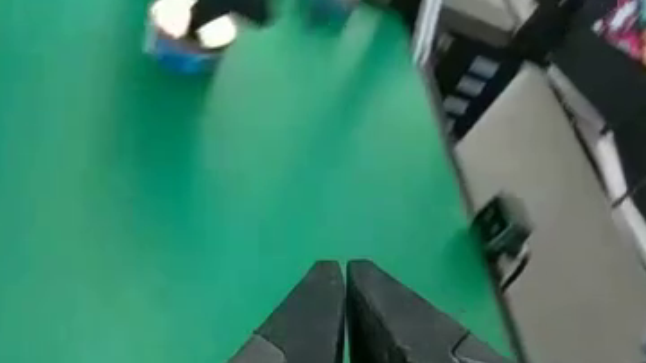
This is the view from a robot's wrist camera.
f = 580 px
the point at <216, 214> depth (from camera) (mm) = 471
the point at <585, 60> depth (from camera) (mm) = 3178
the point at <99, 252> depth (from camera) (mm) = 401
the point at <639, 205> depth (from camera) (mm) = 2654
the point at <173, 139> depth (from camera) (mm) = 506
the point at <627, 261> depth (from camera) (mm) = 2387
